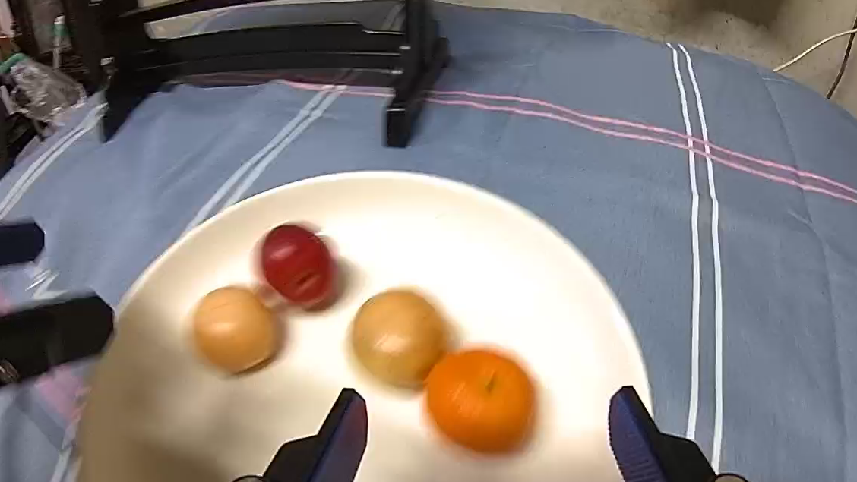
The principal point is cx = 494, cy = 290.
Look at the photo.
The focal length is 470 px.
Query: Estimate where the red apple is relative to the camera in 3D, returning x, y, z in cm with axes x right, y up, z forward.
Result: (-8.7, 0.5, 19.9)
